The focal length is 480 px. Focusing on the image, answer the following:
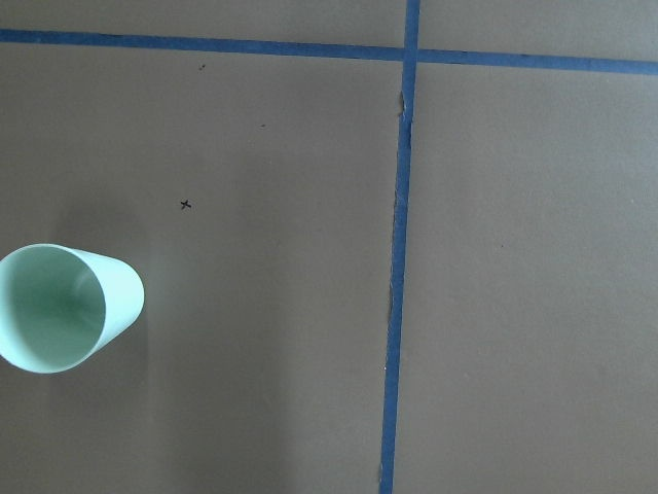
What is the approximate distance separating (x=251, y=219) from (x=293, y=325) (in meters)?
0.087

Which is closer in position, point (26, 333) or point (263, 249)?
point (26, 333)

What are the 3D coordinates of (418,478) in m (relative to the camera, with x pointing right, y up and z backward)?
(0.068, -0.177, -0.362)

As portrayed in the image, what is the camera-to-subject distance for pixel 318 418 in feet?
1.189

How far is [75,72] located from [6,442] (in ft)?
0.946

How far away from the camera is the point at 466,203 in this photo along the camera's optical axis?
364 mm

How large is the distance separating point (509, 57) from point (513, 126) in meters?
0.053

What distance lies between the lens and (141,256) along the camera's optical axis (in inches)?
14.31

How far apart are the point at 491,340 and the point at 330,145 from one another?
7.60 inches

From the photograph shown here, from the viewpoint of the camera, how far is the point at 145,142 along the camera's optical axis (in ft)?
1.195

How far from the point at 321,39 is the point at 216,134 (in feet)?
0.355

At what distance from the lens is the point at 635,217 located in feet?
1.195

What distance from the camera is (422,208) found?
0.364 metres

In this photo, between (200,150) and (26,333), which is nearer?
(26,333)

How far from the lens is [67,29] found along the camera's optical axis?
0.365 metres

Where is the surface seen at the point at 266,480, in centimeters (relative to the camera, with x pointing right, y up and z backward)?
(-4.8, -17.9, -36.2)

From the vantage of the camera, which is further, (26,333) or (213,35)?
(213,35)

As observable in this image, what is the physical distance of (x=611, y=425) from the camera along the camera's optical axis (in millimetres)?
363

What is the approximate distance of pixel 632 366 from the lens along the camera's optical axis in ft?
1.193

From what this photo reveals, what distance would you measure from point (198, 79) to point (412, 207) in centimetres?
19.1

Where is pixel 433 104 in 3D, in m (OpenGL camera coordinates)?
(0.079, 0.108, -0.364)
